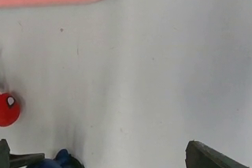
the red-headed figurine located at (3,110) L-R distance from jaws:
left by 12.5 cm
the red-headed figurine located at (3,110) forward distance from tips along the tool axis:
17.2 cm
